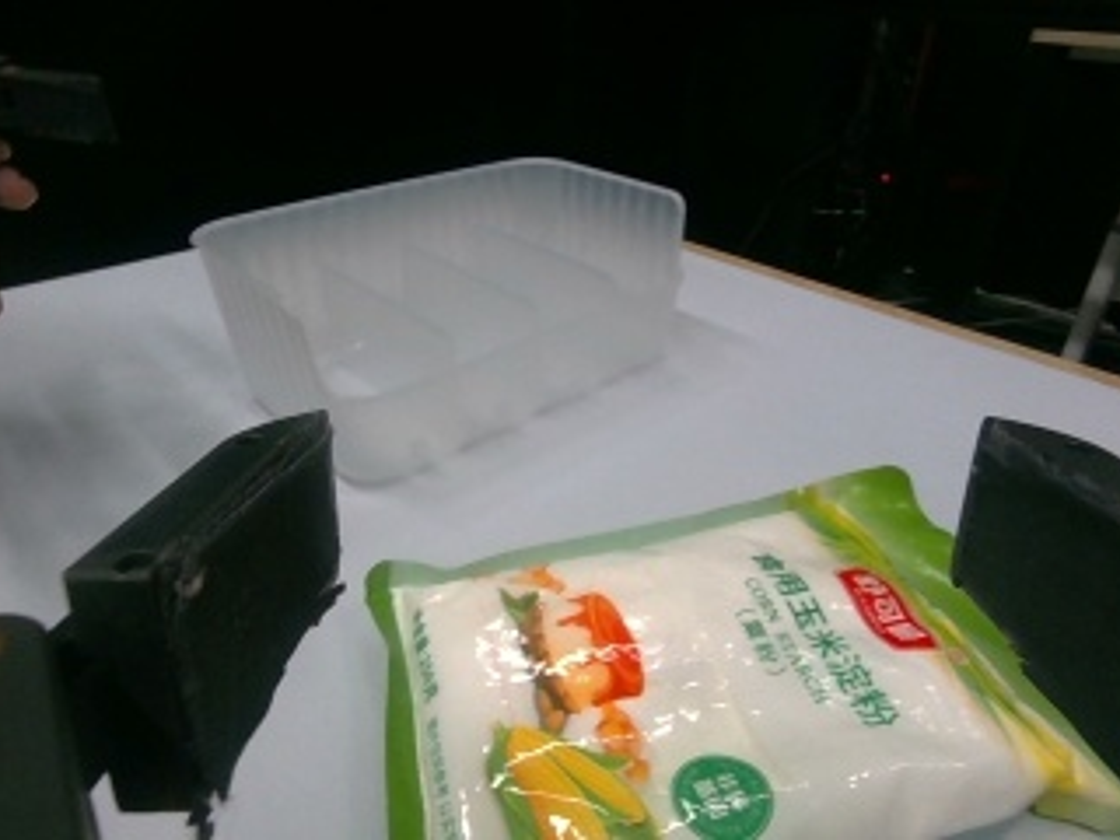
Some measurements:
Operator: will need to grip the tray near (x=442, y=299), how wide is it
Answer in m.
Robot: 0.242 m
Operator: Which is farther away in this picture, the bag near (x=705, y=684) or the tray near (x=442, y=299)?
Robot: The tray
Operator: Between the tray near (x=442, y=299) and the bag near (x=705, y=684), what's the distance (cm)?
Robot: 27.1 cm
